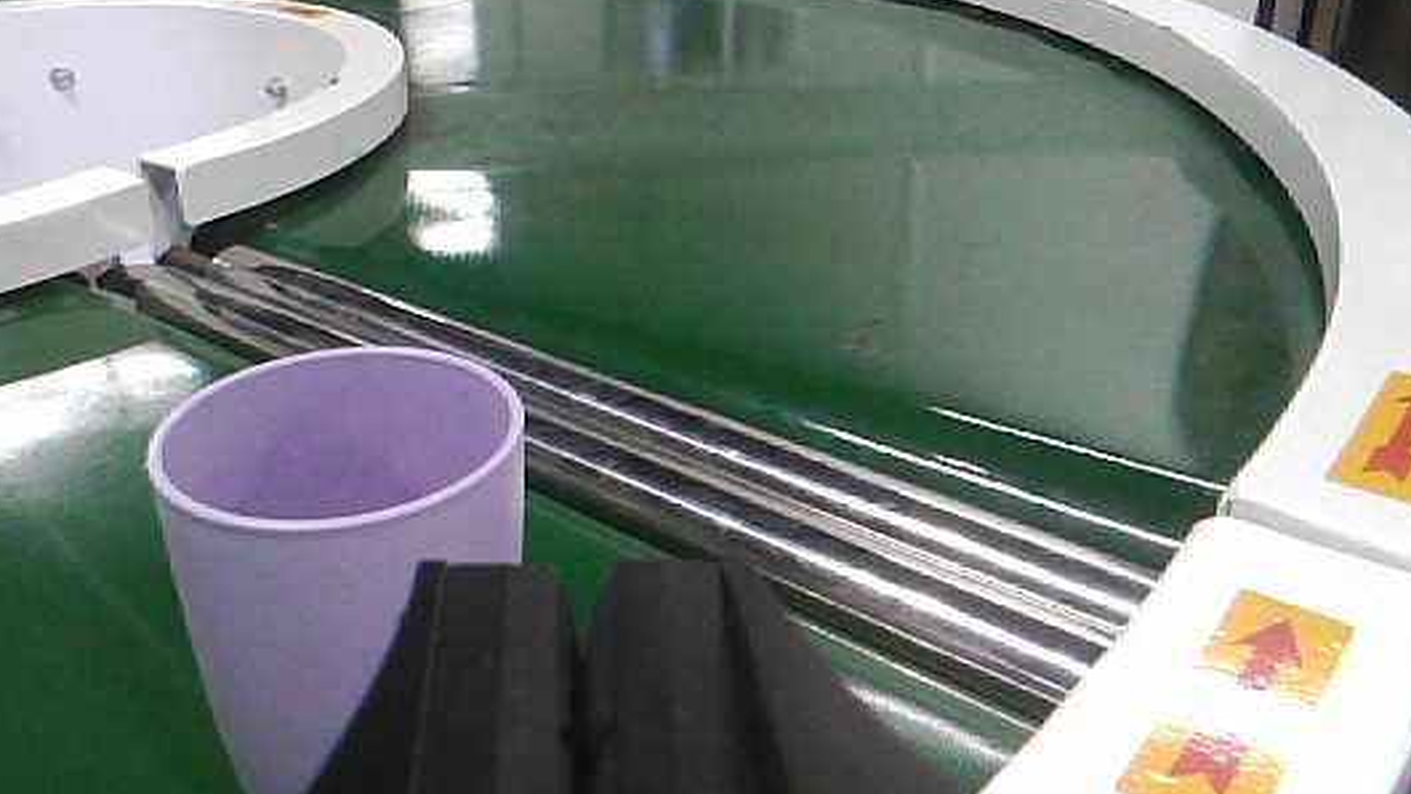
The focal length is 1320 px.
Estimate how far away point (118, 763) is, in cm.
32.6
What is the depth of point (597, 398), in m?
0.50
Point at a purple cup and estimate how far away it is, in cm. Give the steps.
Pixel: (320, 590)
Edge pixels: (187, 621), (523, 526)
Size in the image = sqrt((523 - 187)^2 + (621 - 526)^2) = 349 px
True size: about 6.9 cm
Distance from the camera = focal length * true size / size in the image = 1320 * 6.9 / 349 = 26.1 cm
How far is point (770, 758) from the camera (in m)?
0.09
